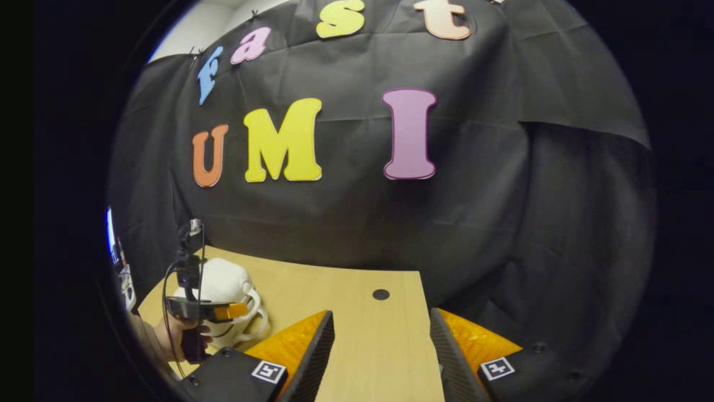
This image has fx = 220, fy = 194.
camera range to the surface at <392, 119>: 61 centimetres
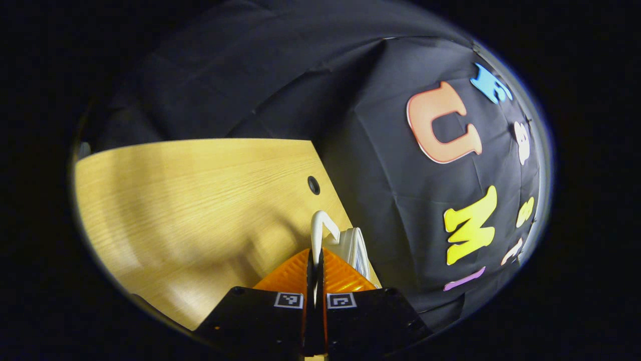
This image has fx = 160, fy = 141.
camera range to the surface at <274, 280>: 9 centimetres
